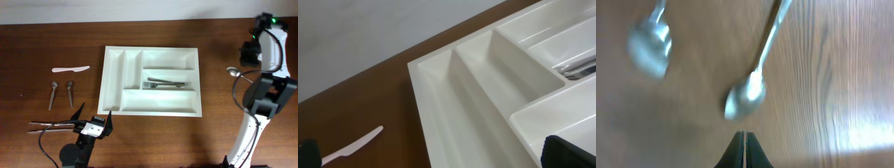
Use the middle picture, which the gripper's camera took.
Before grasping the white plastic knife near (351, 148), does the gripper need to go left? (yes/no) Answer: yes
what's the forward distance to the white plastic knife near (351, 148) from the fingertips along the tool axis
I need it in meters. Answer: 0.218m
